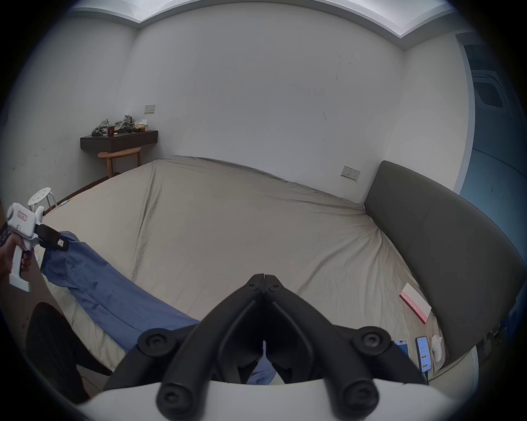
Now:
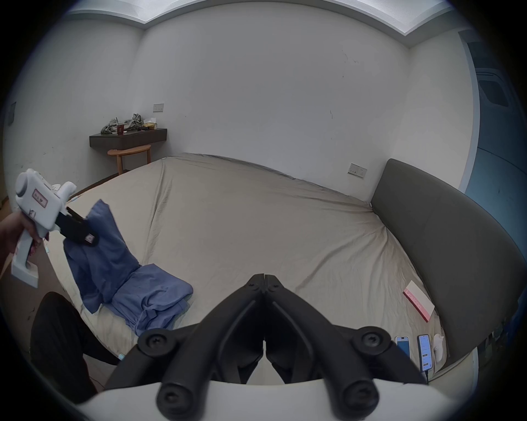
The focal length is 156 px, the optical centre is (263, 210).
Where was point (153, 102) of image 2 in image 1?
[144, 103]
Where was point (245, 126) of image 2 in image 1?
[237, 128]
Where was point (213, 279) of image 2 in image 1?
[205, 290]
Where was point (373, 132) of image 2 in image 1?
[366, 134]
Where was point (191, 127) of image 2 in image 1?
[182, 129]
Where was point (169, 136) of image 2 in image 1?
[160, 138]
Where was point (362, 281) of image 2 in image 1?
[358, 286]
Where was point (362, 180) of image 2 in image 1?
[355, 182]
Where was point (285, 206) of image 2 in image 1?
[278, 210]
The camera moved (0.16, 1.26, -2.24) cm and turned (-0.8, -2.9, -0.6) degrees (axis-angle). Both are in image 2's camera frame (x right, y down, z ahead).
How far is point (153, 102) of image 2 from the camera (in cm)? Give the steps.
In image 1: (144, 103)
Lens distortion: too large to triangulate
Depth ≈ 124.5 cm
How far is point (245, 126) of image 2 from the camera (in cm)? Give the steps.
In image 1: (237, 128)
Lens distortion: too large to triangulate
Depth ≈ 127.7 cm
